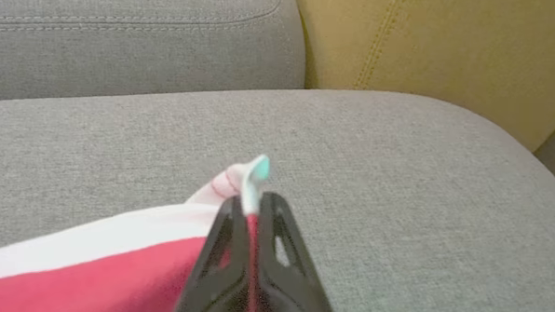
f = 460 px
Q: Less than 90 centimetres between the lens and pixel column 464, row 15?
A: Yes
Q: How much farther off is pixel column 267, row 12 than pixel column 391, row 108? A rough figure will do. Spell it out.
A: Eleven centimetres
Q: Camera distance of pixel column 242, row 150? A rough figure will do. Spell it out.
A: Twenty-four centimetres
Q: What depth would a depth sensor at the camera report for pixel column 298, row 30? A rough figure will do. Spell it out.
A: Forty-five centimetres
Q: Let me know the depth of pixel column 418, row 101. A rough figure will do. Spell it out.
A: Thirty-two centimetres
